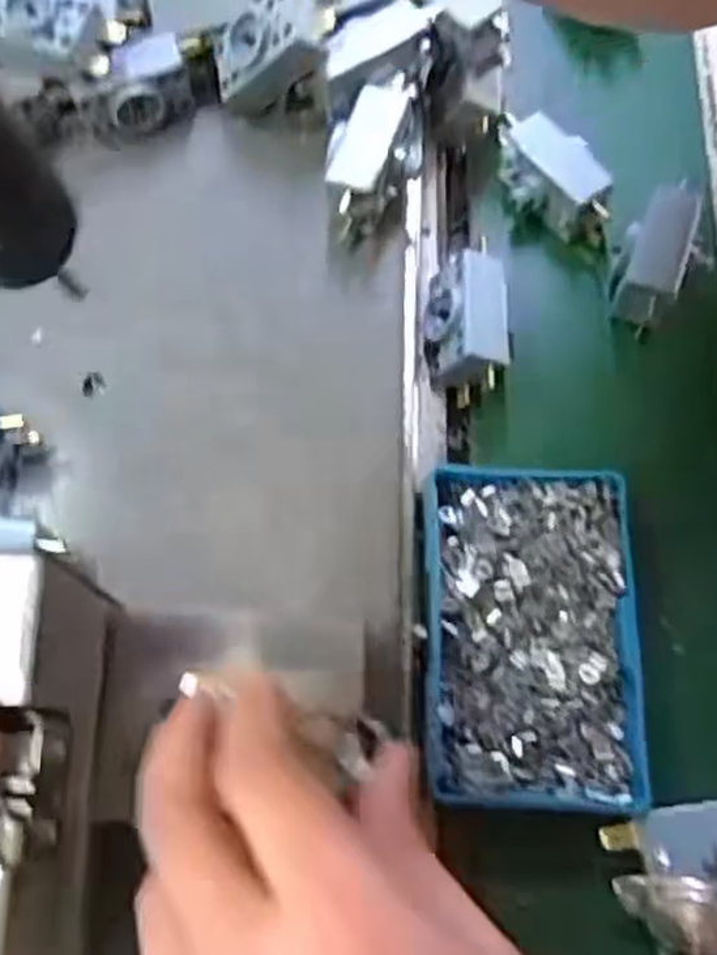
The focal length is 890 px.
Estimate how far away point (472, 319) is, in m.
0.341
